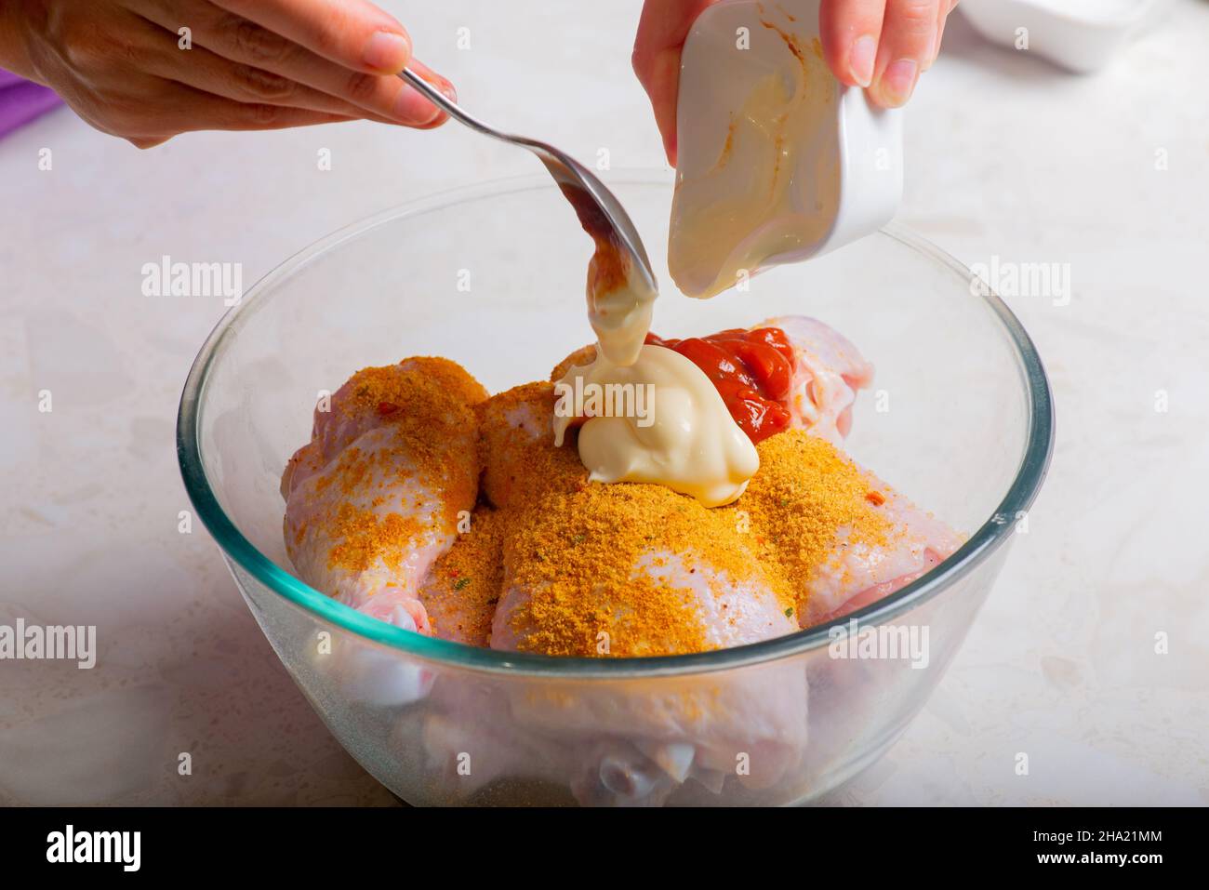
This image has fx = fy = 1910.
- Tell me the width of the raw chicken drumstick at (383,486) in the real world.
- around 53 millimetres
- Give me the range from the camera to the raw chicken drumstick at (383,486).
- around 549 millimetres
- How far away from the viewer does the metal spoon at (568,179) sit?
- around 529 millimetres
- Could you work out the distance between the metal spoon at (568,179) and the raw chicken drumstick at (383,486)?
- around 103 millimetres
